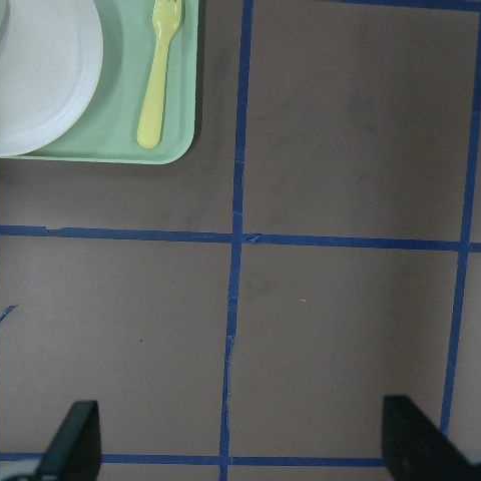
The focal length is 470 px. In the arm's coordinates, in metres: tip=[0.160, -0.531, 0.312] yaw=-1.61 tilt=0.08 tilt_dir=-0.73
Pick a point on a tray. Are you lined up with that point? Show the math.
Tray: pixel (104, 134)
Going straight down, the gripper lands at: (202, 285)
Gap right in the picture ≈ -0.092 m
Gap up in the picture ≈ 0.152 m
Picture right, in the arm's axes = (cos(yaw), sin(yaw)) = (cos(-1.61), sin(-1.61)) = (-0.039, -0.999)
Picture up, in the arm's axes = (-sin(yaw), cos(yaw)) = (0.999, -0.039)
Move = gap right × picture right + gap up × picture up = -0.092 × (-0.039, -0.999) + 0.152 × (0.999, -0.039) = (0.155, 0.086) m
Target = tip + move = (0.160, -0.531) + (0.155, 0.086) = (0.315, -0.445) m
Length of the move = √(0.155² + 0.086²) = 0.177 m
Lined up (within 0.02 m)? 0.177 ≥ 0.02, so no
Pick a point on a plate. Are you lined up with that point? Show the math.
Plate: pixel (48, 54)
Going straight down, the gripper lands at: (202, 285)
Gap right in the picture ≈ -0.141 m
Gap up in the picture ≈ 0.228 m
Picture right, in the arm's axes = (cos(yaw), sin(yaw)) = (cos(-1.61), sin(-1.61)) = (-0.039, -0.999)
Picture up, in the arm's axes = (-sin(yaw), cos(yaw)) = (0.999, -0.039)
Move = gap right × picture right + gap up × picture up = -0.141 × (-0.039, -0.999) + 0.228 × (0.999, -0.039) = (0.233, 0.132) m
Target = tip + move = (0.160, -0.531) + (0.233, 0.132) = (0.393, -0.399) m
Length of the move = √(0.233² + 0.132²) = 0.268 m
Lined up (within 0.02 m)? 0.268 ≥ 0.02, so no
